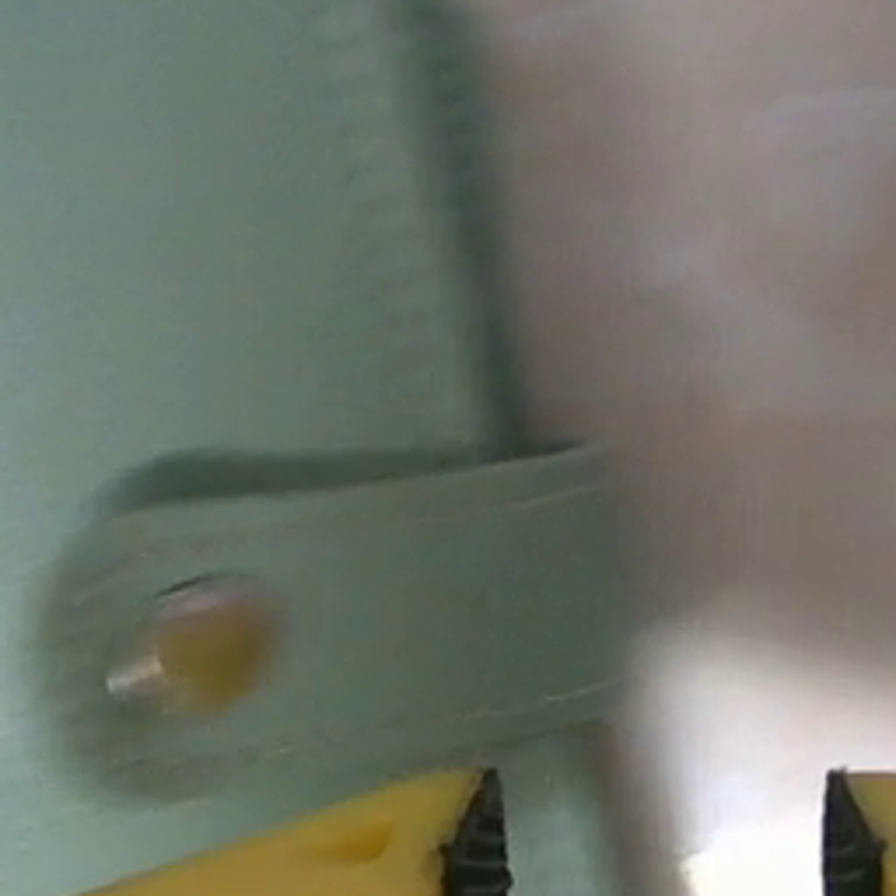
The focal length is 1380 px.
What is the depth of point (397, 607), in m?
0.108
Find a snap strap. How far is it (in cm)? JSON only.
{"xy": [414, 617], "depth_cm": 10.9}
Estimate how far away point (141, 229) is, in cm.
10.2
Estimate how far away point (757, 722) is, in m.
0.124
